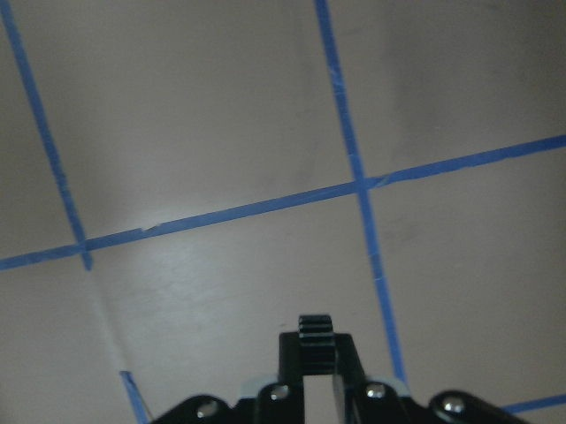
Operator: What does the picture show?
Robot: A black gripper with metal screws is seen over a plain greyish surface marked with a grid of blue lines.
Operator: Quick check: how far is the point located at x=313, y=326 from the spot at pixel x=206, y=337? I need it in inches. A rough figure will do. Number only.
Robot: 10
Operator: Find the depth of the point located at x=313, y=326. I need it in inches. A rough figure will do. Number only.
Robot: 6
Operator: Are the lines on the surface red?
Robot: No, the lines on the surface are blue.
Operator: In this picture, how far from the camera is the spot at pixel x=237, y=276? I need it in inches. A rough figure will do. Number only.
Robot: 14
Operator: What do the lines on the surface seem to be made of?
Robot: They seem to be made of strips of adhesive tape.
